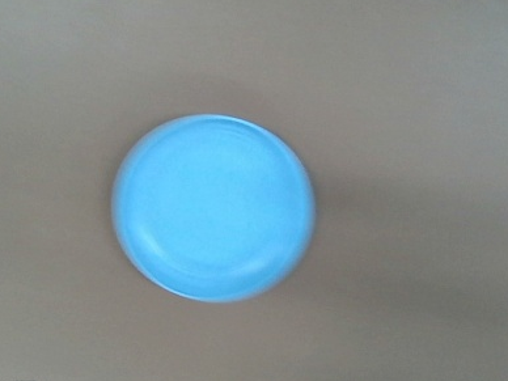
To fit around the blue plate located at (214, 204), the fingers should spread 208 mm.
